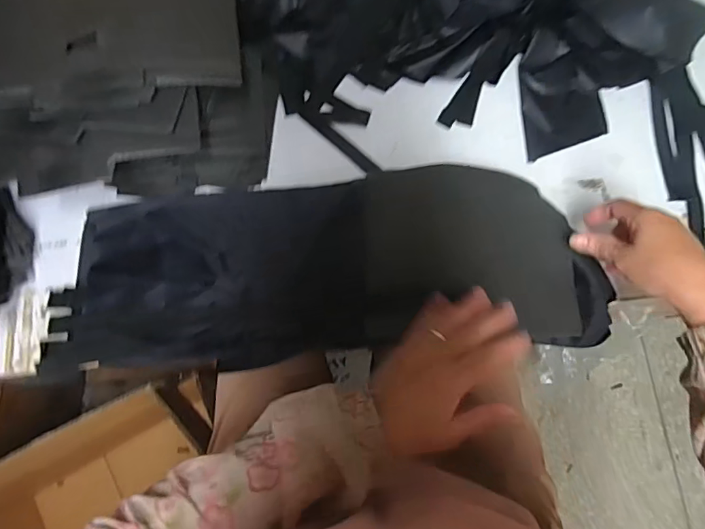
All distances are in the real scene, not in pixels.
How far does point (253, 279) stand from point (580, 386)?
3.328ft

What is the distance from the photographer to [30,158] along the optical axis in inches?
16.65

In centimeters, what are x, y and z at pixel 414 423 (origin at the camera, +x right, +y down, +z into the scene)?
(4.6, 11.7, 34.7)

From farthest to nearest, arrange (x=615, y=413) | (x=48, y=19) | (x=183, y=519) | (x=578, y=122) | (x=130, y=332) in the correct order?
(x=615, y=413), (x=578, y=122), (x=130, y=332), (x=48, y=19), (x=183, y=519)

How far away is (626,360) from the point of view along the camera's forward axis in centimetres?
120.0

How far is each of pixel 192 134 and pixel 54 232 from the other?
0.258m

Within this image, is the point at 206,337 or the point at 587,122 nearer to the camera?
the point at 206,337

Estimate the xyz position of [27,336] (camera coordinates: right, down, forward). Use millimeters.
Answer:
(-365, 81, 529)

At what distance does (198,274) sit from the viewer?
21.06 inches

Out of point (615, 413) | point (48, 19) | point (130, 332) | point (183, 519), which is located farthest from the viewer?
point (615, 413)

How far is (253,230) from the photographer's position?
0.541m

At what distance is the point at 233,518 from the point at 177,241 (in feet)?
1.063

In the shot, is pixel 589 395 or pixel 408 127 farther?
pixel 589 395

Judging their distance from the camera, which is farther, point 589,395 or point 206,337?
point 589,395

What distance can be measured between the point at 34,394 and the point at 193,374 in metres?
0.456

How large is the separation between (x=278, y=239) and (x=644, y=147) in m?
0.467

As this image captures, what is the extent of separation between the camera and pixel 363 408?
0.359 m

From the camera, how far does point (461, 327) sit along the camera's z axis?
396 millimetres

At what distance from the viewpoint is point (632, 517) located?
1.156 metres

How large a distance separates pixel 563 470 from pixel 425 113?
0.997 metres

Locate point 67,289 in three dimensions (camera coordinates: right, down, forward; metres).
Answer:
(-0.326, 0.028, 0.540)

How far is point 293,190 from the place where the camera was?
1.774 ft

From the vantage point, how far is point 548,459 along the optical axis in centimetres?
117.1
